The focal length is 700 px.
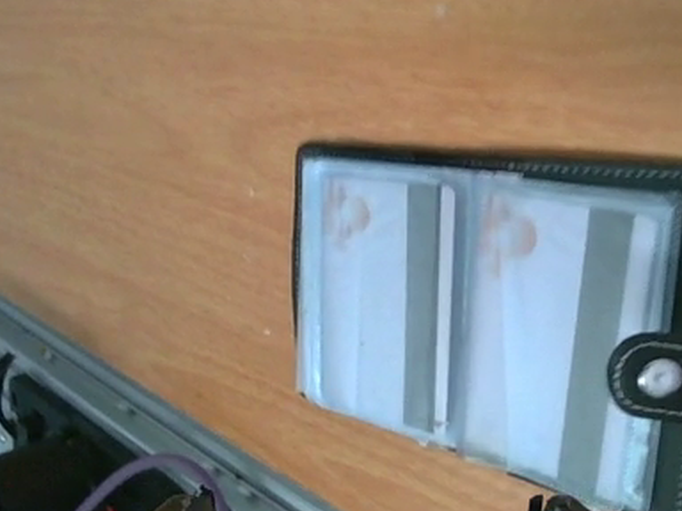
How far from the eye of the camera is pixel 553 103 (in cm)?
20.3

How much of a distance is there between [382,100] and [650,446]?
0.461ft

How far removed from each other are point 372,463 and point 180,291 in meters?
0.134

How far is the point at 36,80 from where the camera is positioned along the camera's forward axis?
1.363 feet

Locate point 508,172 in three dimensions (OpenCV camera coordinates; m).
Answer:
(0.051, -0.025, 0.210)

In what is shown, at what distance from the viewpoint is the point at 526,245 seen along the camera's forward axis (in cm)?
20.6

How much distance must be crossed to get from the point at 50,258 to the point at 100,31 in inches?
5.99

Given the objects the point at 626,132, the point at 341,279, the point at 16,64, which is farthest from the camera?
the point at 16,64

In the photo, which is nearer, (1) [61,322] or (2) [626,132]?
(2) [626,132]

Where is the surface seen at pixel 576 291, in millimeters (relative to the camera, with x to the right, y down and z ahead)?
(68, 10, 198)

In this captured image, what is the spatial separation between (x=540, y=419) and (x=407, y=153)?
0.098 m

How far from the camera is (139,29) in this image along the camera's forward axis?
338mm

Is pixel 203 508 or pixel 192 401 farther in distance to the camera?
pixel 192 401

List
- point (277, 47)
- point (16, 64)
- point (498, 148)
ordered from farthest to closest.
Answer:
1. point (16, 64)
2. point (277, 47)
3. point (498, 148)

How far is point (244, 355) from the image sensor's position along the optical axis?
0.321 m

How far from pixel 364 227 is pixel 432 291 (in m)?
0.034

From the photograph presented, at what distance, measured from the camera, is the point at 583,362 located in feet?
0.654

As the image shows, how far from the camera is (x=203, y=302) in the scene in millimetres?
337

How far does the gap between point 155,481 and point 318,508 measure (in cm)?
11.2

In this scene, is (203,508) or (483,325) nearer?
(203,508)

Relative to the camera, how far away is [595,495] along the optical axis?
20.4cm

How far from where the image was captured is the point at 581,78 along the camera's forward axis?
196 mm

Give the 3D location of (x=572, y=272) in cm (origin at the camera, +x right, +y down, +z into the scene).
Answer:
(6.6, 0.5, 19.7)
